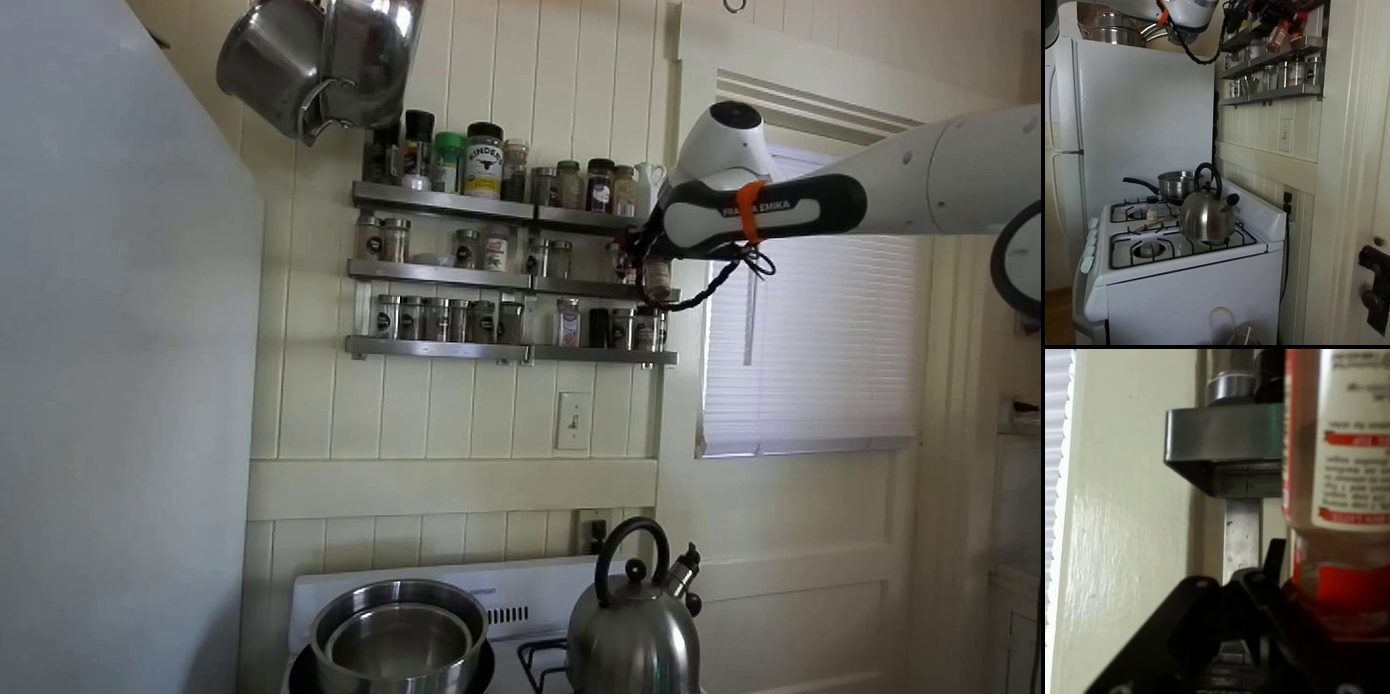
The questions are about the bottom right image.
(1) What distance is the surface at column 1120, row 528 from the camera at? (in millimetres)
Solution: Approximately 239 millimetres.
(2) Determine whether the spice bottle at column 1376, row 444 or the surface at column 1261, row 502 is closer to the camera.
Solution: That's the spice bottle at column 1376, row 444.
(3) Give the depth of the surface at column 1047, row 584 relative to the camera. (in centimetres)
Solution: That's 36.5 centimetres.
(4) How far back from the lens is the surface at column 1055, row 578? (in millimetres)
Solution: Estimated at 364 millimetres.
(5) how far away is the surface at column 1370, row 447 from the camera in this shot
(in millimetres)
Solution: 90 millimetres from the camera.
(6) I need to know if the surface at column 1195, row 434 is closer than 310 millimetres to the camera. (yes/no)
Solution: yes
